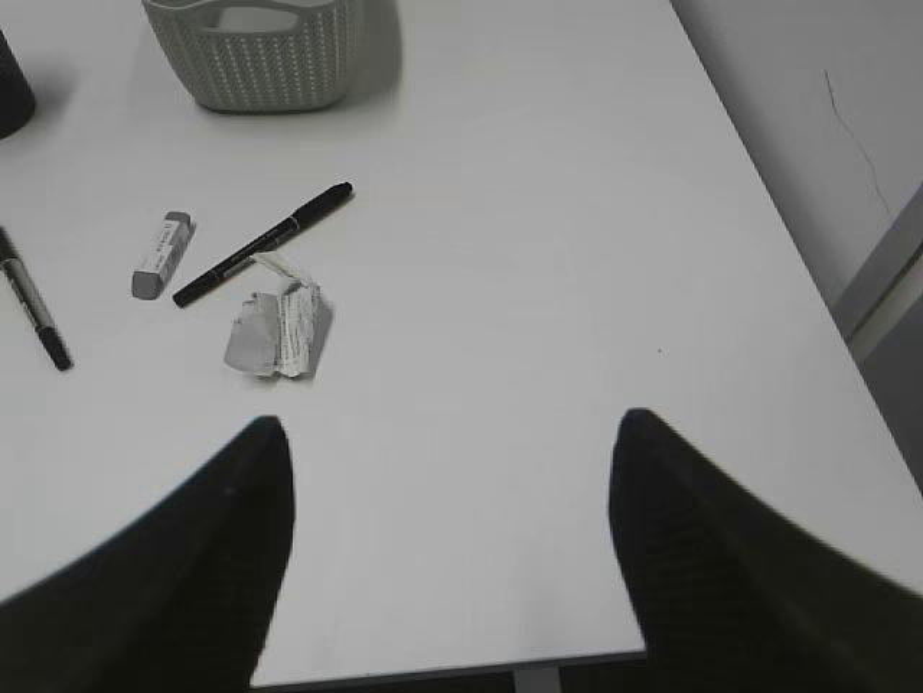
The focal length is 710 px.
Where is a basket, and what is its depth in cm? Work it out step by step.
Location: (248, 57)
Edges: (166, 56), (358, 56)
Apparent span = 358 - 166 = 192 px
Actual span ≈ 13.1 cm
Depth = focal length × actual span / apparent span = 710 × 13.1 / 192 = 48.4 cm
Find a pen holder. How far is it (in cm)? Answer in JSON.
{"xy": [18, 100], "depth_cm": 51.0}
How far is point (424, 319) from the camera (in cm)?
41.8
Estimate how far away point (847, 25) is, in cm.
48.1
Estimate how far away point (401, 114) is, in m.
0.536
